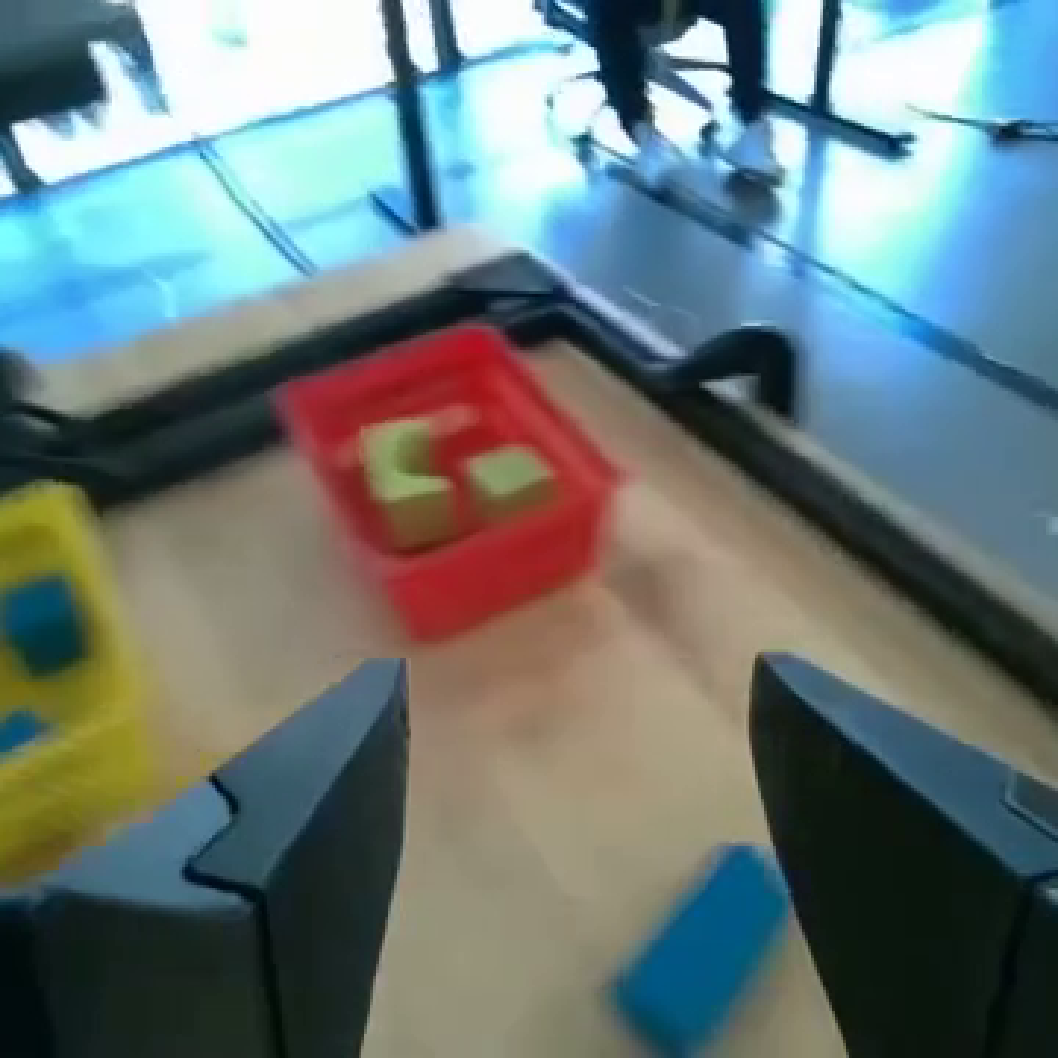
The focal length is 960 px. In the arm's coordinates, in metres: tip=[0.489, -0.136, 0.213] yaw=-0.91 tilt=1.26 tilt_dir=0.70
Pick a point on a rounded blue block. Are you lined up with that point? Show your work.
Rounded blue block: pixel (695, 941)
Where the gripper would land if lowered straight down: below the picture
Error right in the picture ≈ 0.022 m
Error up in the picture ≈ 0.068 m
Picture right, in the arm's axes = (cos(yaw), sin(yaw)) = (cos(-0.91), sin(-0.91)) = (0.614, -0.790)
Picture up, in the arm's axes = (-sin(yaw), cos(yaw)) = (0.790, 0.614)
Move = error right × picture right + error up × picture up = 0.022 × (0.614, -0.790) + 0.068 × (0.790, 0.614) = (0.067, 0.024) m
Target = tip + move = (0.489, -0.136) + (0.067, 0.024) = (0.556, -0.112) m
Length of the move = √(0.067² + 0.024²) = 0.071 m
Lined up (within 0.02 m)? 0.071 ≥ 0.02, so no
